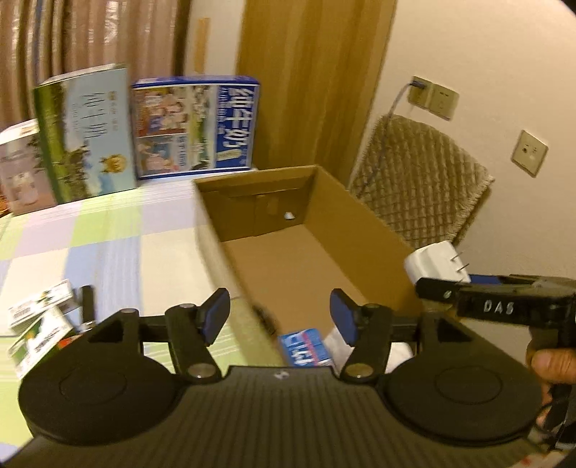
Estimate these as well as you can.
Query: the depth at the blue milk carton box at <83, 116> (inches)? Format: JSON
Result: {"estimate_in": 14.8}
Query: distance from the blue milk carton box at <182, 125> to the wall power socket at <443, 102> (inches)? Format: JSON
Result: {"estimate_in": 27.4}
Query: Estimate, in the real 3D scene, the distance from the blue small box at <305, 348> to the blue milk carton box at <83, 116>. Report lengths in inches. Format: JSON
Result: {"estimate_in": 21.3}
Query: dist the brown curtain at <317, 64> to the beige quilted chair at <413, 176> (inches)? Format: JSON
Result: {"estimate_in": 16.7}
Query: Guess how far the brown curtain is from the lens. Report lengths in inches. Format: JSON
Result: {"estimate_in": 26.0}
